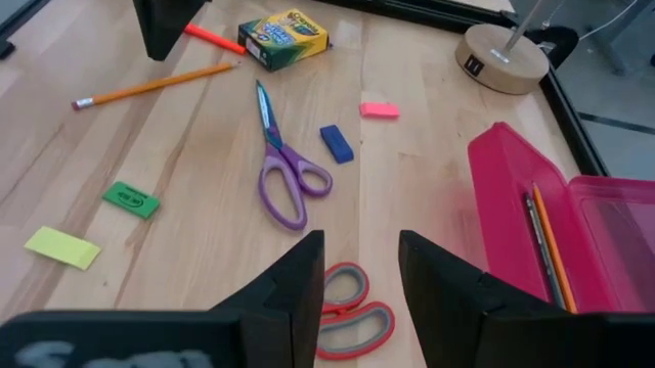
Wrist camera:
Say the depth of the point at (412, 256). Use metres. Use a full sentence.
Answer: In camera coordinates, the point at (412, 256) has a depth of 0.091m.
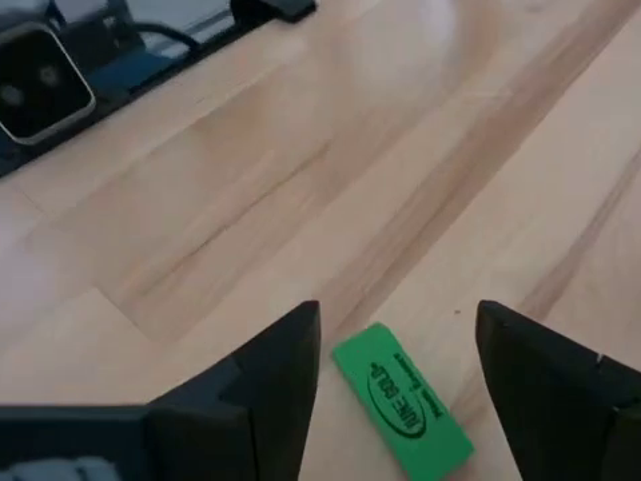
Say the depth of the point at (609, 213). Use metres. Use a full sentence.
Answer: In camera coordinates, the point at (609, 213) has a depth of 0.159m.
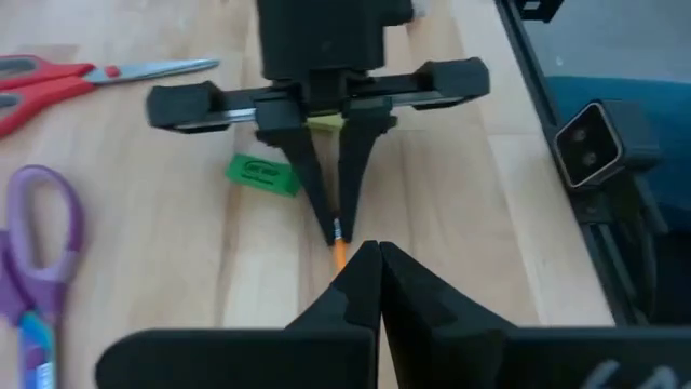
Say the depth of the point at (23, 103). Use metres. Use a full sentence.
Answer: In camera coordinates, the point at (23, 103) has a depth of 0.250m.
